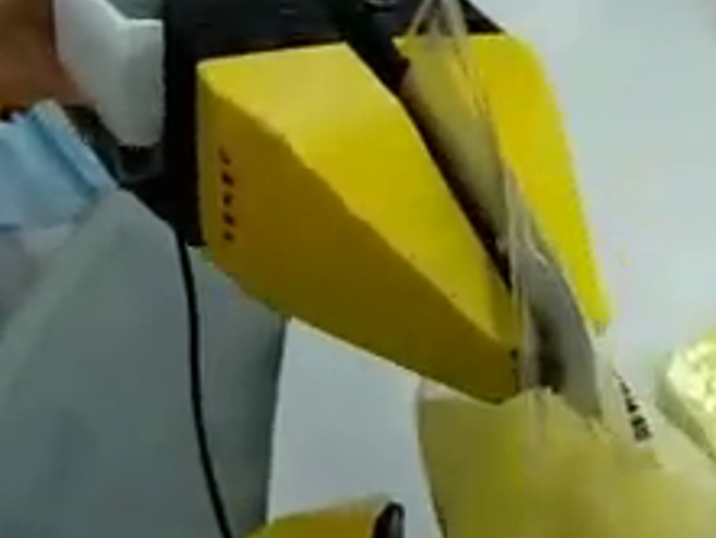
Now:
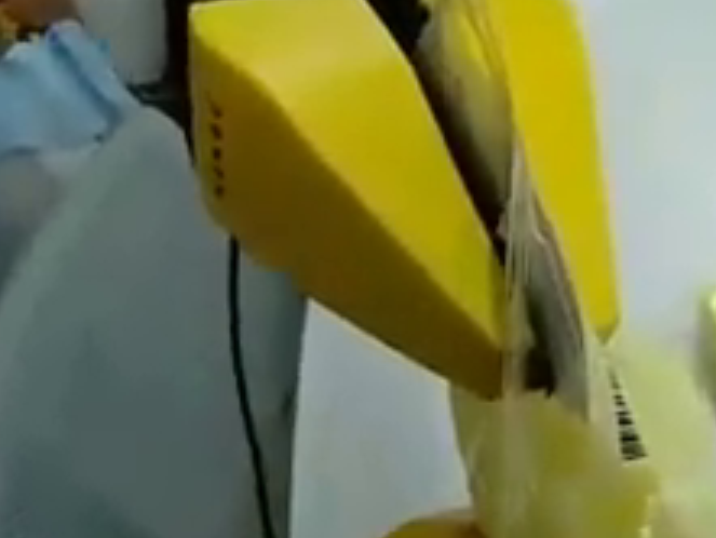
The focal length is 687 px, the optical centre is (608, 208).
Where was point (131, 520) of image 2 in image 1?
out of view
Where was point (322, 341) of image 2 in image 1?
[289, 425]
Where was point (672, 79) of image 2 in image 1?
[629, 152]
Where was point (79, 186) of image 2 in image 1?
[56, 266]
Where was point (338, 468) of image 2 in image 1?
out of view
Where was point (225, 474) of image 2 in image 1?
out of view
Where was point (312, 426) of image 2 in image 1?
[283, 500]
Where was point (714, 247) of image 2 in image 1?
[671, 316]
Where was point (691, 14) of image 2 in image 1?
[649, 87]
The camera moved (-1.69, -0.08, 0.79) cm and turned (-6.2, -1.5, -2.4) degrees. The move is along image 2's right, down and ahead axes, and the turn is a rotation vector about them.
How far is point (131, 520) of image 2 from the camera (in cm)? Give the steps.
Match in image 1: out of view, so can't triangulate
Estimated depth: about 26.2 cm
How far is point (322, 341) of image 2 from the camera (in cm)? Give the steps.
Match in image 1: (289, 425)
Lens distortion: too large to triangulate
Estimated depth: about 40.6 cm
